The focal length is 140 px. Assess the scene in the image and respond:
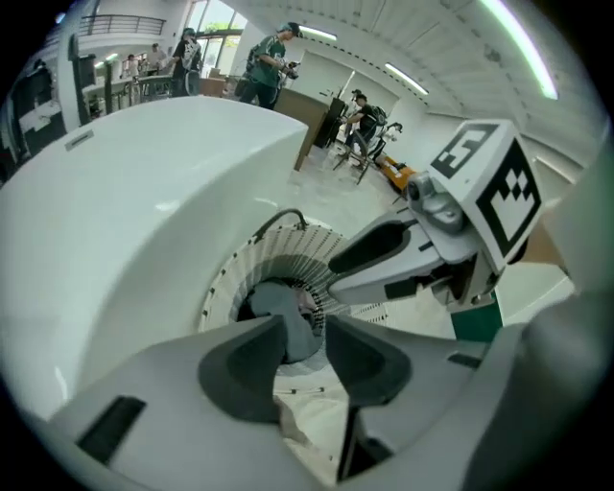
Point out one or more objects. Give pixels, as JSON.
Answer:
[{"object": "basket", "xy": [279, 254]}, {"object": "grey cloth", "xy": [283, 308]}]

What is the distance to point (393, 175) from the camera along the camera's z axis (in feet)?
9.695

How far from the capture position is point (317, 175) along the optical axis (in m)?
1.710

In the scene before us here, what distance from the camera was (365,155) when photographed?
167.9cm

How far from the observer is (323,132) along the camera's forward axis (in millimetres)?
2473
